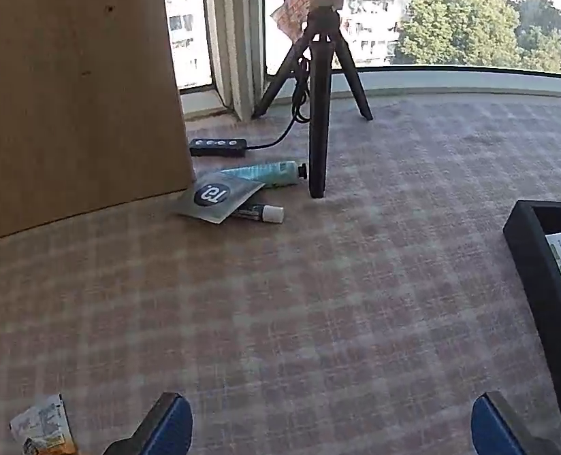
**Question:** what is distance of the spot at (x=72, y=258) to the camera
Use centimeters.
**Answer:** 39.3 cm

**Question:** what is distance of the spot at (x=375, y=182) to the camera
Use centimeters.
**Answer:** 44.1 cm

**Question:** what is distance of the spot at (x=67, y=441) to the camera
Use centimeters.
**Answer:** 26.7 cm

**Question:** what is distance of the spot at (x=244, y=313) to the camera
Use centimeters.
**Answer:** 34.4 cm

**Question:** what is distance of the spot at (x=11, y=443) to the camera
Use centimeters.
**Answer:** 26.9 cm

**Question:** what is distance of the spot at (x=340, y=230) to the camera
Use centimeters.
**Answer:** 39.9 cm

